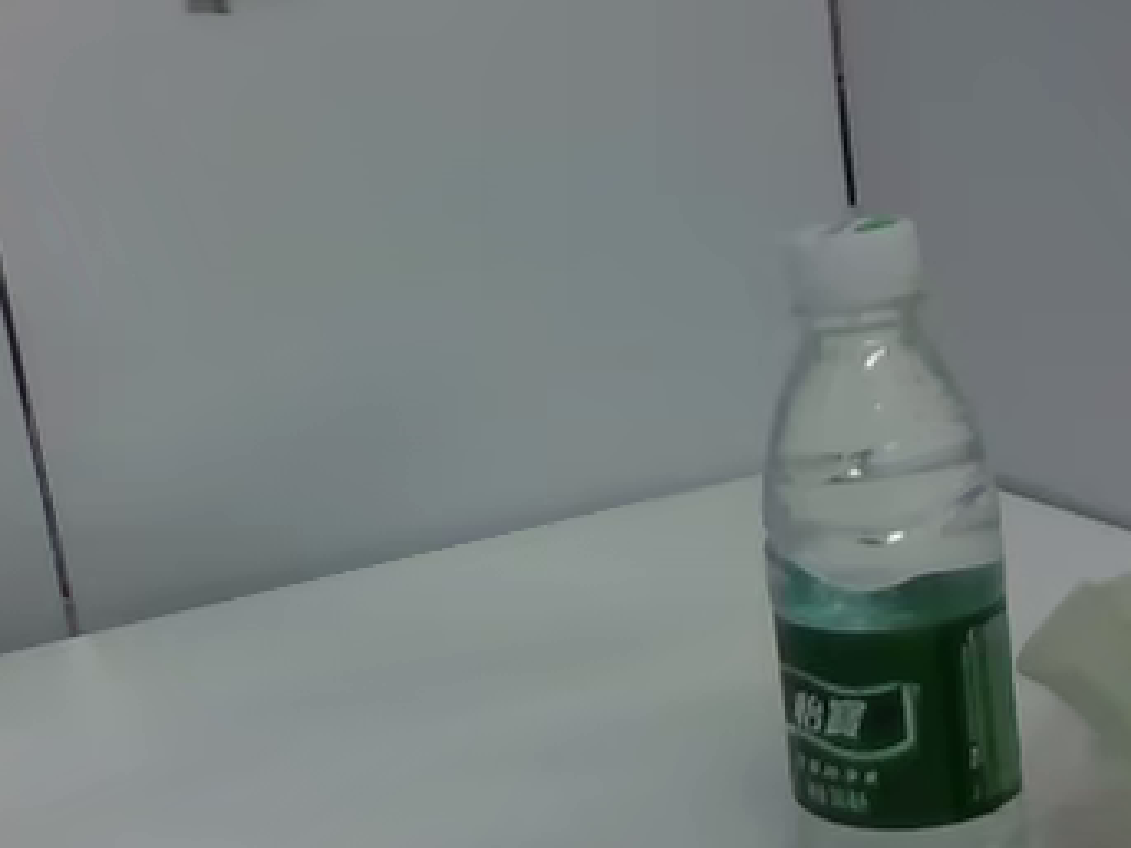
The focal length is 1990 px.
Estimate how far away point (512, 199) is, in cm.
89.6
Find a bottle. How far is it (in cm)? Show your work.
Position in the image: (885, 552)
Edge pixels: (773, 581), (1000, 562)
Apparent span = sqrt((1000 - 773)**2 + (581 - 562)**2) = 228 px
True span ~ 5.5 cm
Depth = focal length * true span / apparent span = 1990 * 5.5 / 228 = 48.0 cm
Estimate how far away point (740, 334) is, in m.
0.949
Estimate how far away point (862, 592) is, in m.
0.481
